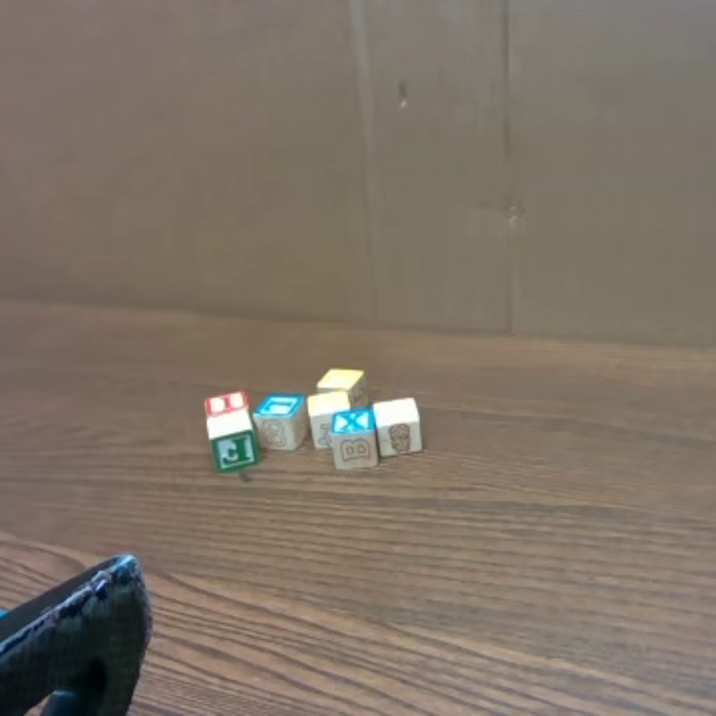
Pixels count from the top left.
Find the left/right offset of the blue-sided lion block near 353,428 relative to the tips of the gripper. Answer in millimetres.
About 73 mm to the left, I think.

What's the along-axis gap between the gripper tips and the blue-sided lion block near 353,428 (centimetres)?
Something like 31.5 cm.

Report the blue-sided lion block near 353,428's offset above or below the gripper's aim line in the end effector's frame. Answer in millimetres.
The gripper should go 162 mm down.

